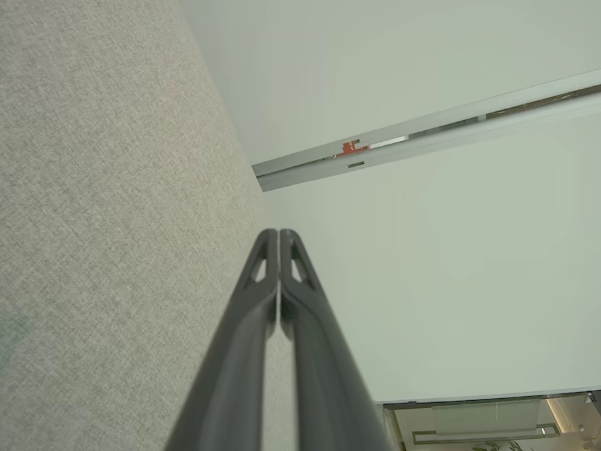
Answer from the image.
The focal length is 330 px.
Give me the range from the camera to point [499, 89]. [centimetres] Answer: 63.8 centimetres
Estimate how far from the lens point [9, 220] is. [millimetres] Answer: 127 millimetres
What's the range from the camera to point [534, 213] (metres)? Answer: 0.782 metres
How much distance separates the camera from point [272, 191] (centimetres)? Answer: 79.5 centimetres
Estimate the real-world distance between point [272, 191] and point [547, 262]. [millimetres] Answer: 702 millimetres
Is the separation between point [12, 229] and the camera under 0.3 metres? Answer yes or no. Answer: Yes
